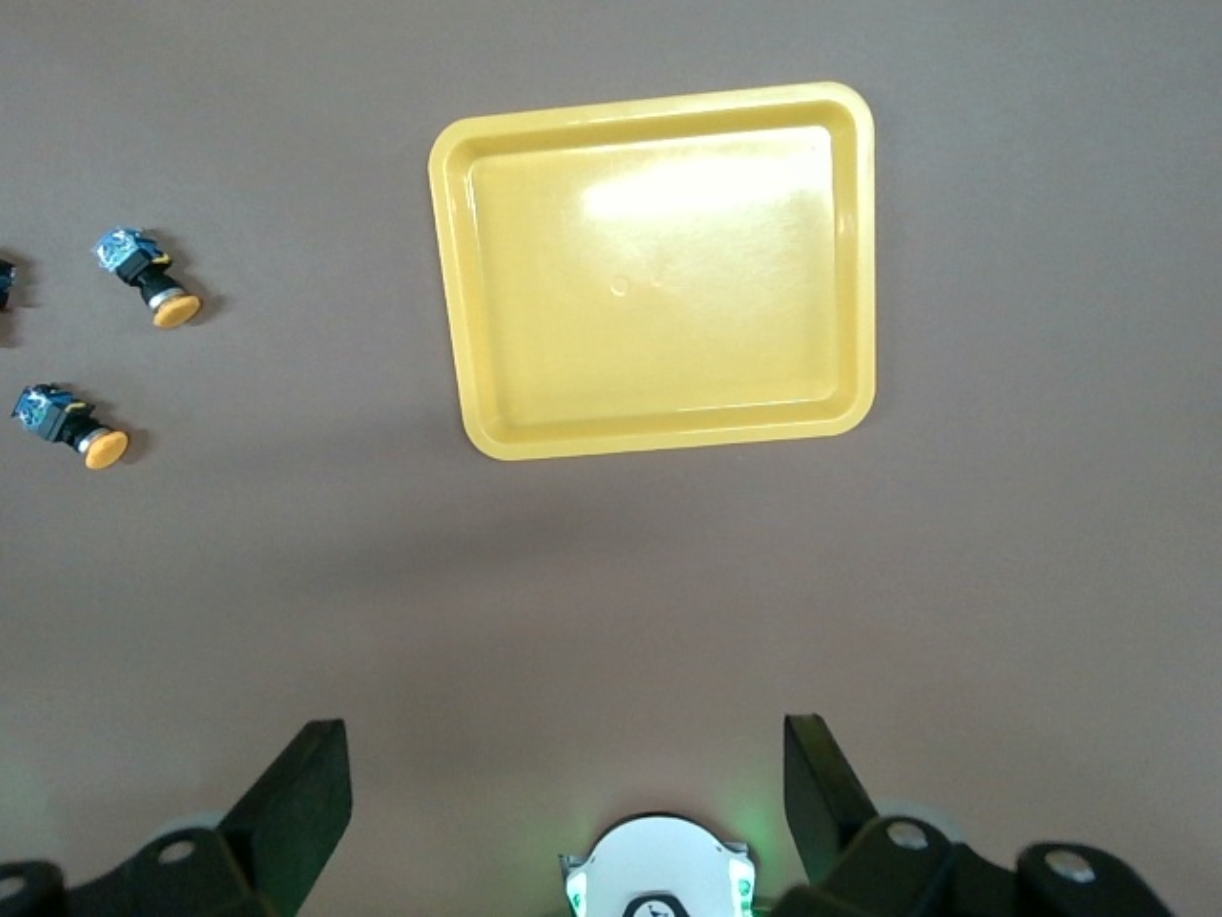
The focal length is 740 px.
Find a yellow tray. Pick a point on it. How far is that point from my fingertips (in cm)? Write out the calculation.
Where the fingertips would meet: at (566, 730), depth ≈ 16.4 cm
Yellow tray: at (659, 268), depth ≈ 59.6 cm
Forward = object depth - fingertip depth = 59.6 - 16.4 = 43.2 cm
Right of the fingertips ≈ 4.6 cm
Down from the fingertips ≈ -21.6 cm
Distance = √(forward² + right² + down²) = √(43.2² + 4.6² + (-21.6)²) = 48.5 cm
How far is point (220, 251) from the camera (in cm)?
60.4
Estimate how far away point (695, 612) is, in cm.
66.8
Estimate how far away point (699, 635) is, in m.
0.673
